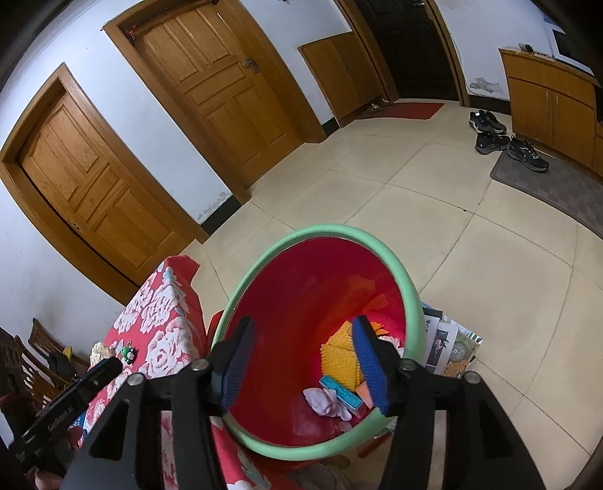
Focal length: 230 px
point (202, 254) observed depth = 1.61 m.
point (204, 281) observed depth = 1.38 m.
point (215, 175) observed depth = 1.56 m.
